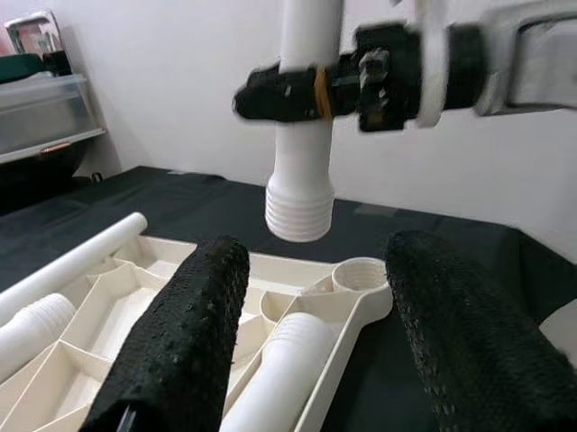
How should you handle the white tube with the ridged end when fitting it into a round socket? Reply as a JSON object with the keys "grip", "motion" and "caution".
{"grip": "hold the smooth part of the tube firmly, clear of the ridged end", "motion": "line the ridged end up with the socket and lower it straight in", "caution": "stop and realign if it tilts or jams"}
What's the distance to the loose leg seen at x=279, y=368 from the camera position?
approx. 23.1 cm
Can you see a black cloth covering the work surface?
Yes, a black cloth covers the work surface.
In this picture, how far from the camera is point x=86, y=121?
approx. 89.7 cm
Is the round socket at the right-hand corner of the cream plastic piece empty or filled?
The round socket is empty.
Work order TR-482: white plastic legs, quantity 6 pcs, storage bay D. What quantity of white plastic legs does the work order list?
6 pcs
What's the depth to point x=16, y=272?
approx. 47.7 cm
